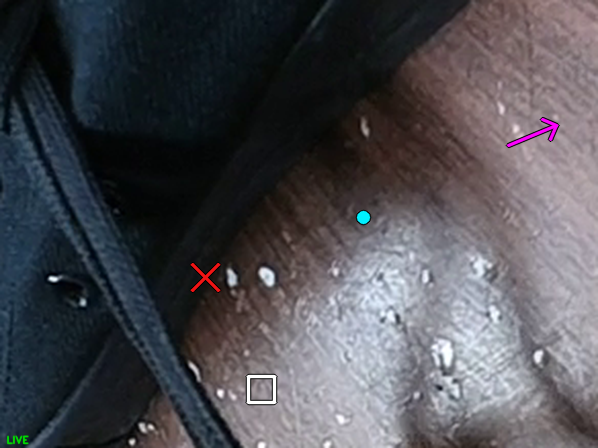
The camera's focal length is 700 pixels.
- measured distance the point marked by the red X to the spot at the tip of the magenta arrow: 0.074 m.
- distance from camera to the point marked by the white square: 0.136 m.
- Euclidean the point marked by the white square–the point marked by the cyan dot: 0.042 m.
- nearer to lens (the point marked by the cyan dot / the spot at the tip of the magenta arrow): The spot at the tip of the magenta arrow.
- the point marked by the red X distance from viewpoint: 0.138 m.
